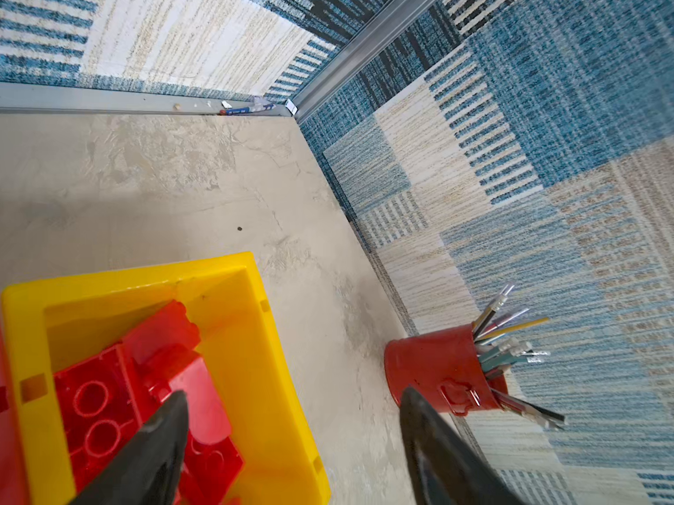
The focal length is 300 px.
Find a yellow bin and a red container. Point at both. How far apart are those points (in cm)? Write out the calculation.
Yellow bin: at (68, 316), depth ≈ 12.5 cm
Red container: at (431, 363), depth ≈ 36.1 cm
Gap across the image ≈ 28.9 cm
Depth gap = 36.1 - 12.5 = 23.6 cm
Total distance = sqrt(gap across the image^2 + depth gap^2) = sqrt(28.9^2 + 23.6^2) = 37.3 cm
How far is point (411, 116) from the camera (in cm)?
46.0
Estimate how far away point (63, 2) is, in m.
0.202
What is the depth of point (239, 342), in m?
0.194
